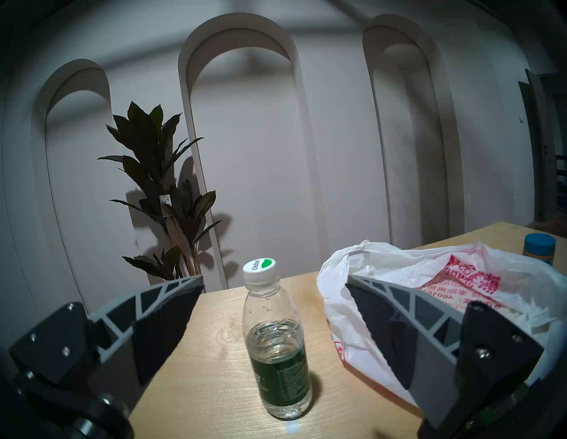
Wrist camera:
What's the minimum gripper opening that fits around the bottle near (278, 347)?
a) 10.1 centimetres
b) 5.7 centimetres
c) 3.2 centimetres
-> b
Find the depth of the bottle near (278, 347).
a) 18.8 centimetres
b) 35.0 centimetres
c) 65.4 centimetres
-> a
